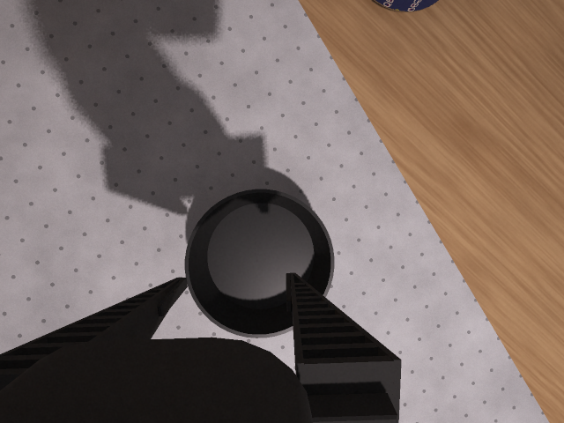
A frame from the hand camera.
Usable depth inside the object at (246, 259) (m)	0.026 meters
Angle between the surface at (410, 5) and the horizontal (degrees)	90°
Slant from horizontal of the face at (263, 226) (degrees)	0°
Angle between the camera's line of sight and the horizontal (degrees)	86°
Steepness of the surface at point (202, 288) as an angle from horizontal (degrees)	78°
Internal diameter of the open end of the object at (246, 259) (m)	0.090 meters
